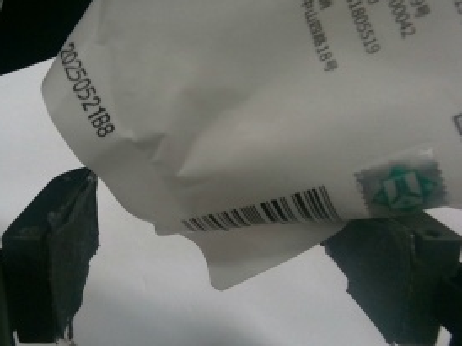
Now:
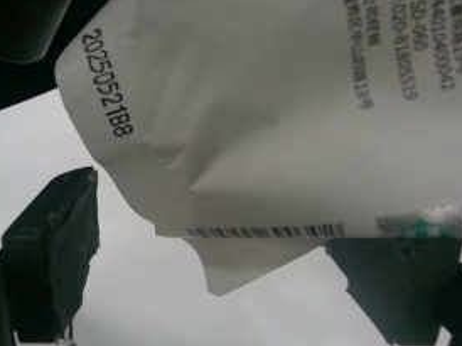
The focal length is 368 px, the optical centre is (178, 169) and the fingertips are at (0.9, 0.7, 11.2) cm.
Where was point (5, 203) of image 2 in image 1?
[0, 163]
